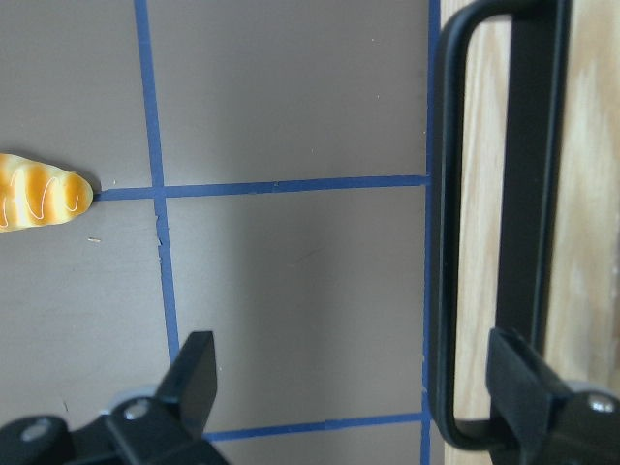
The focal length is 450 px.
Measured from the camera, the handle at column 446, row 243 is 15.5 cm away.
Looking through the camera, the surface at column 220, row 157 is about 38.5 cm away.
Seen from the camera, the surface at column 222, row 376 lies at a depth of 42.3 cm.
Of the surface at column 401, row 108 and the surface at column 31, row 445, the one sitting further away is the surface at column 401, row 108.
Along the optical axis, the surface at column 3, row 276 is offset behind the surface at column 580, row 277 by 23.7 cm.
The camera sees the surface at column 301, row 306 at a depth of 41.8 cm.
